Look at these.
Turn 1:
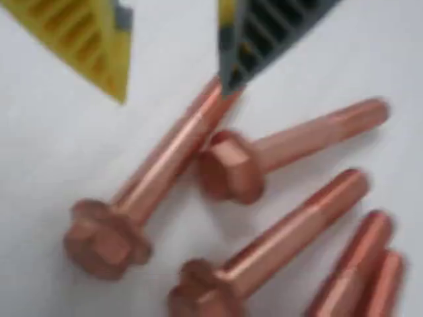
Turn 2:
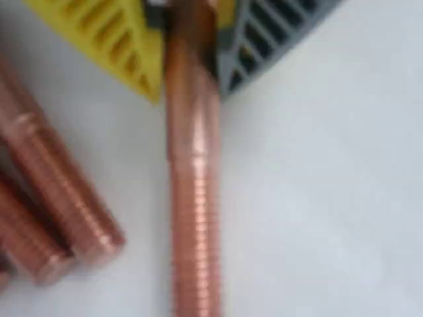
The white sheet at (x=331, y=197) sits 13.8cm from the camera.
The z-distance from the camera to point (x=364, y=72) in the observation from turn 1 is 16.5cm.
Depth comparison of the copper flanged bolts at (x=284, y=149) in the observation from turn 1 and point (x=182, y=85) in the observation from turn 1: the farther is point (x=182, y=85) in the observation from turn 1.
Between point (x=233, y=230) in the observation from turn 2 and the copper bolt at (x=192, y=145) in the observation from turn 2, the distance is 4.6cm.
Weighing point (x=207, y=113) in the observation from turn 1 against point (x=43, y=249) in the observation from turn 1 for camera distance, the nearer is point (x=207, y=113) in the observation from turn 1.
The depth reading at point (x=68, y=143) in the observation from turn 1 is 21.4cm.
